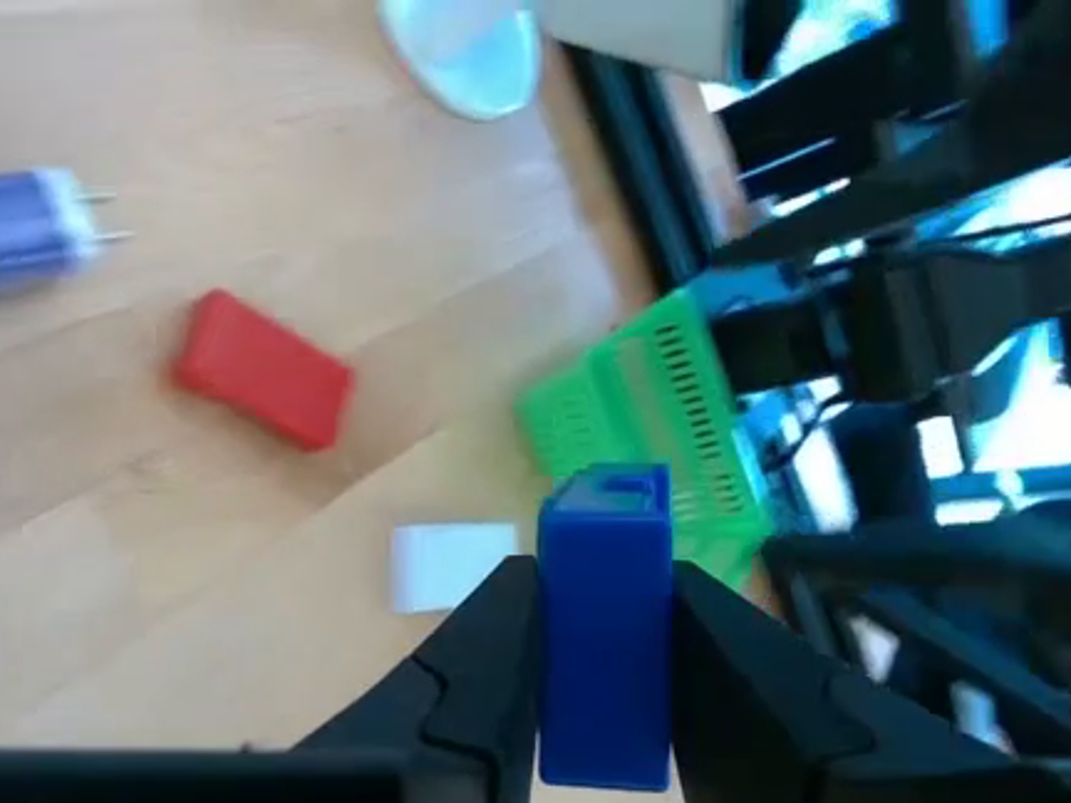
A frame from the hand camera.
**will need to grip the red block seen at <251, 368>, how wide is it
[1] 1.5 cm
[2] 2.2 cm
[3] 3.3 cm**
3

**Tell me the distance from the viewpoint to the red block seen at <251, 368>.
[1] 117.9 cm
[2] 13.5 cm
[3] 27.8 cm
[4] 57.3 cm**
3

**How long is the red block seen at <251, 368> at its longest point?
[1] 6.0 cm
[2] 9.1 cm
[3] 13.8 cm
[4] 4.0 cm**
1

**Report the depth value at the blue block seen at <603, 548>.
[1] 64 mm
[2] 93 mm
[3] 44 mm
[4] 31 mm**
2

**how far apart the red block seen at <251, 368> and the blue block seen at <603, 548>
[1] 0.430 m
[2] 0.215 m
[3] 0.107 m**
2

